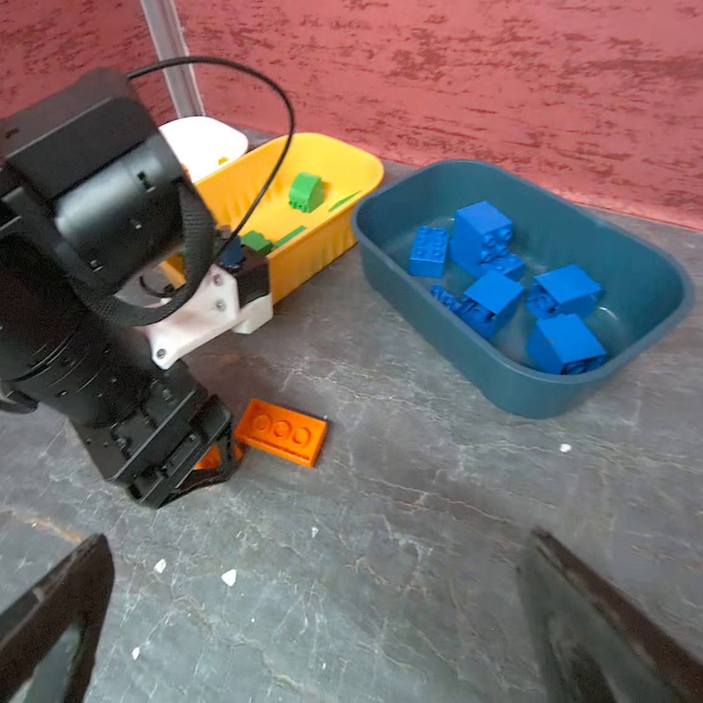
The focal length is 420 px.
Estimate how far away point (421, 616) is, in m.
0.240
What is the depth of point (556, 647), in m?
0.081
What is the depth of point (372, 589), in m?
0.251
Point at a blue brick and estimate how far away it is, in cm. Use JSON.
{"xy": [429, 250], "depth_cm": 40.6}
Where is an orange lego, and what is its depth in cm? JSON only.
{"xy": [274, 429], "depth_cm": 31.4}
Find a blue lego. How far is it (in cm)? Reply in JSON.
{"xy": [565, 291], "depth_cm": 33.5}
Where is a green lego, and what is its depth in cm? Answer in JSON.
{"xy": [306, 193], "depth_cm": 49.0}
